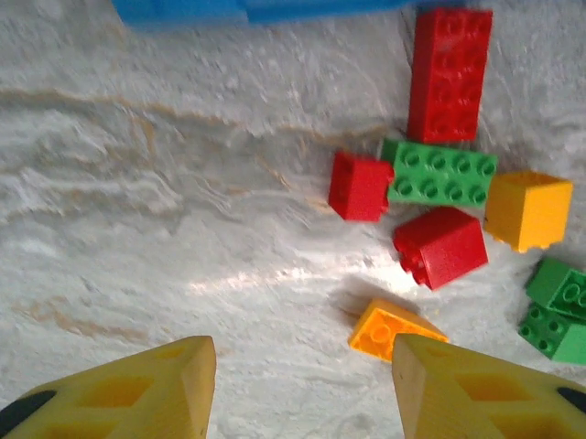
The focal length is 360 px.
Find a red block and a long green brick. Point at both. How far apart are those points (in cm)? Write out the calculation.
Red block: pixel (440, 244), depth: about 20.1 cm
Long green brick: pixel (434, 176), depth: about 19.9 cm
Difference in the image plane: about 3.9 cm
Depth difference = 20.1 - 19.9 = 0.2 cm
Distance = sqrt(difference in the image plane^2 + depth difference^2) = sqrt(3.9^2 + 0.2^2) = 3.9 cm
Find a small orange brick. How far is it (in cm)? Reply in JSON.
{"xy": [383, 320], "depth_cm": 22.5}
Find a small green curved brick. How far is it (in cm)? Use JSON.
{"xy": [556, 287], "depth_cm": 24.4}
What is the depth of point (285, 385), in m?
0.251
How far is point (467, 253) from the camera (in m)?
0.207
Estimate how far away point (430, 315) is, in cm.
25.7
